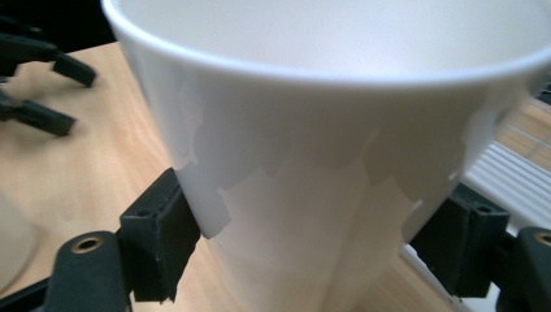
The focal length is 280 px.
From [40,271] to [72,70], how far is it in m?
0.218

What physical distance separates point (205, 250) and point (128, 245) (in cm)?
13.9

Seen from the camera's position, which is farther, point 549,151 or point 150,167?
point 549,151

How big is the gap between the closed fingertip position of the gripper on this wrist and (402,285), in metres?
0.129

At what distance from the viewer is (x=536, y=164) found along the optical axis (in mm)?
259

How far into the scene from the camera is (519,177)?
0.754ft

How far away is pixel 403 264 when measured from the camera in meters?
0.192

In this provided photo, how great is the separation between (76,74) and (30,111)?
85 mm

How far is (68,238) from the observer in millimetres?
199

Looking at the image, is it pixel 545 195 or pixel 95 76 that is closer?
pixel 545 195

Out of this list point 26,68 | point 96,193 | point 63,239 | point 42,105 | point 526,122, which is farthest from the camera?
point 26,68

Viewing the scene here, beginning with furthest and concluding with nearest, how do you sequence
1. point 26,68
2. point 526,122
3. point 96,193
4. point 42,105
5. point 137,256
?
1. point 26,68
2. point 526,122
3. point 42,105
4. point 96,193
5. point 137,256

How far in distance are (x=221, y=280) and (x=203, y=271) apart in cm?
1.4

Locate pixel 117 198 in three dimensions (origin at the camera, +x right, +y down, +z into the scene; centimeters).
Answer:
(-12.4, 3.4, 22.2)

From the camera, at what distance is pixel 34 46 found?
10.81 inches

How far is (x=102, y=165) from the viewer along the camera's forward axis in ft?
0.801

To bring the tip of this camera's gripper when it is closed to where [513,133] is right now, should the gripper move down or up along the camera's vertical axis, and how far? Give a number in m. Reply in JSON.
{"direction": "up", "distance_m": 0.030}

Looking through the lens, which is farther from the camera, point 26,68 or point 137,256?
point 26,68

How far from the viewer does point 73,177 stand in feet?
0.771

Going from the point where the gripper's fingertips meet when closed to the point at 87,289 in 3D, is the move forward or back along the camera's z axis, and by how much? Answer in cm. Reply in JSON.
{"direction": "back", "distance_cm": 6.4}

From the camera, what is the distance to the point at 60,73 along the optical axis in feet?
0.997

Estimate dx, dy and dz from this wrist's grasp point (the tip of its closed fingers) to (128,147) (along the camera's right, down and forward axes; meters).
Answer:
(-0.144, -0.014, 0.147)

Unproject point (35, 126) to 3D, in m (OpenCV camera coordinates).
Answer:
(-0.214, -0.026, 0.251)

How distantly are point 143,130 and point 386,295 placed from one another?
0.248 m

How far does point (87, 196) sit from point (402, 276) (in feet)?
0.789

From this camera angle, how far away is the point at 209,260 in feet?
0.627

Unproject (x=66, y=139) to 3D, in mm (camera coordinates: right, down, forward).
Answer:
(-197, -15, 265)
